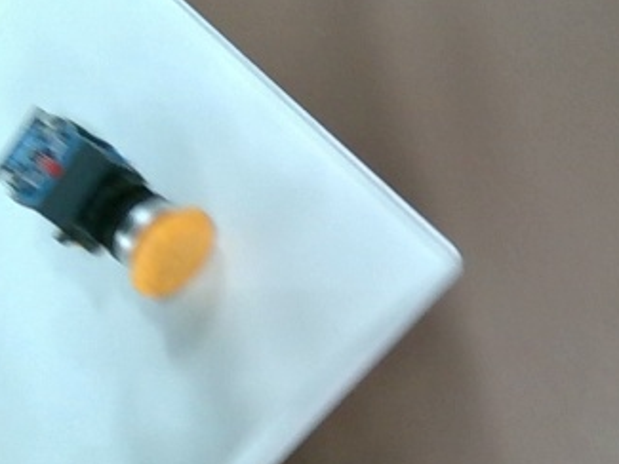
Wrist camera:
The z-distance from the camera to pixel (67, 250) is 32.0 centimeters.
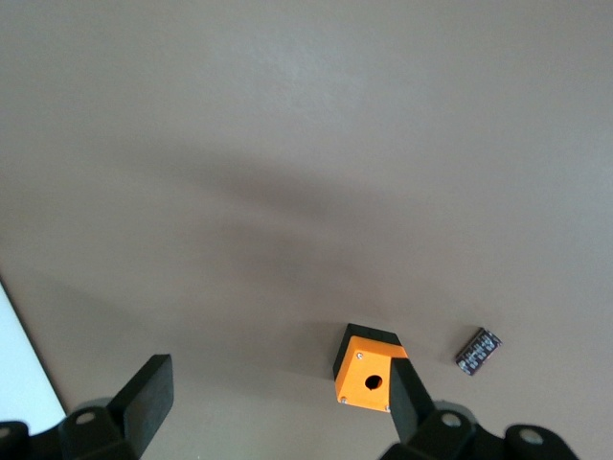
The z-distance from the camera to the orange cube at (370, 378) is 46.3 centimeters.
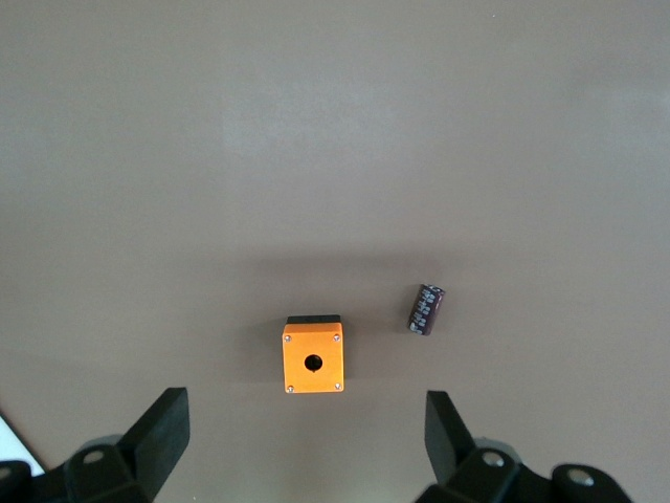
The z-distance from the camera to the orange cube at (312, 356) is 50.2 centimeters.
